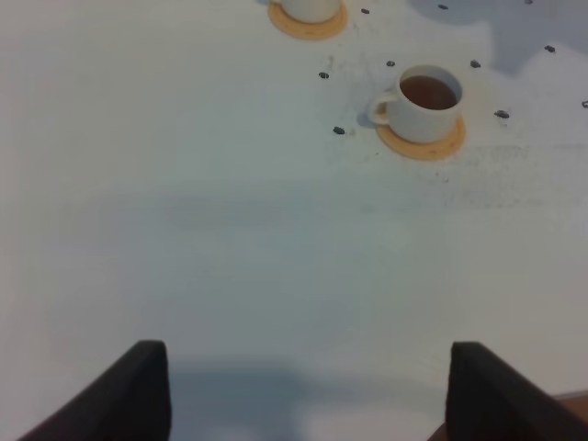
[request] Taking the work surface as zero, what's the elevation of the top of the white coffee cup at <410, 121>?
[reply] 1.5 inches
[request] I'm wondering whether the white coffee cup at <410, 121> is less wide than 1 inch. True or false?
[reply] False
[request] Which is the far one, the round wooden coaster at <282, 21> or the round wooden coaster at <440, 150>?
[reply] The round wooden coaster at <282, 21>
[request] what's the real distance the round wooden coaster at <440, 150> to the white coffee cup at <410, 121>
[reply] 1.5 inches
